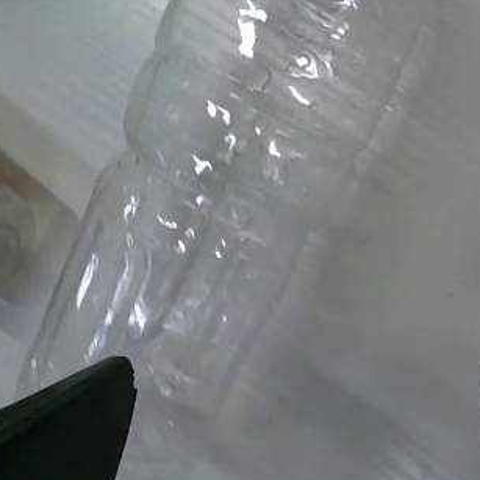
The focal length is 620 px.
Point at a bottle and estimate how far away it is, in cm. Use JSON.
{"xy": [290, 25], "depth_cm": 19.5}
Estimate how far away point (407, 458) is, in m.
0.21
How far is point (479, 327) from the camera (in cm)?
20.2
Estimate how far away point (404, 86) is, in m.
0.19
